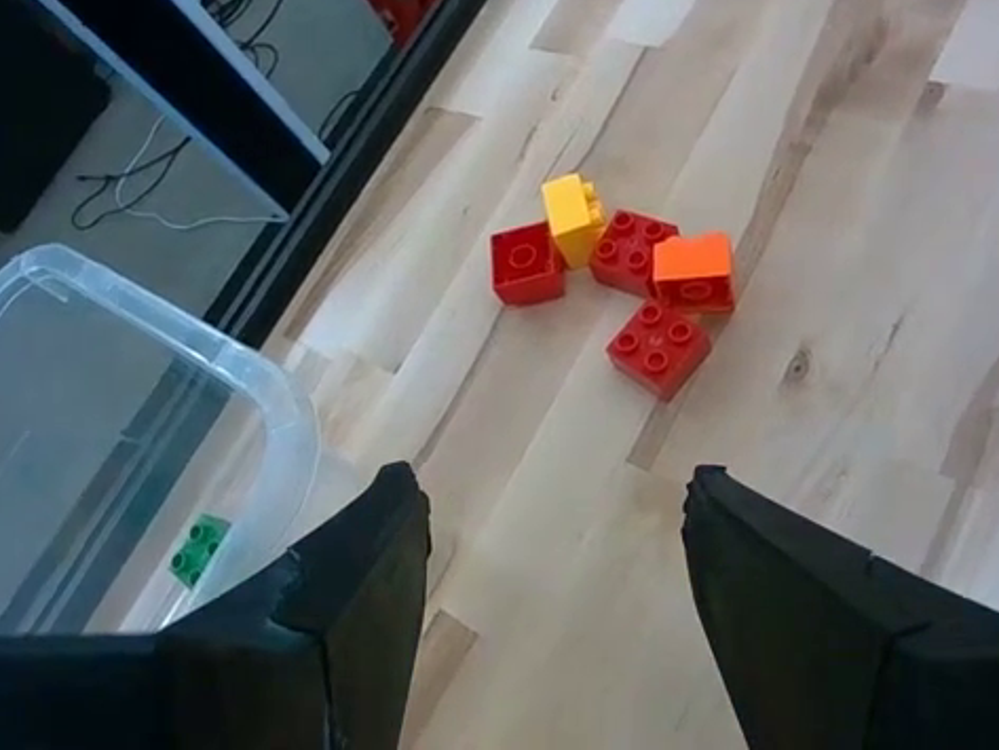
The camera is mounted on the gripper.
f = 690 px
need width of the red block @ (662, 345)
Report lengths in m.
0.03
How far is the yellow block @ (577, 220) away from the orange block @ (693, 260) (m)?
0.06
What's your best estimate of how long the yellow block @ (577, 220) is (m)?
0.04
what depth is the orange block @ (693, 260) at
Report lengths in m.
0.29
How far is the red block @ (662, 345) from me, looking through this camera (m)?
0.29
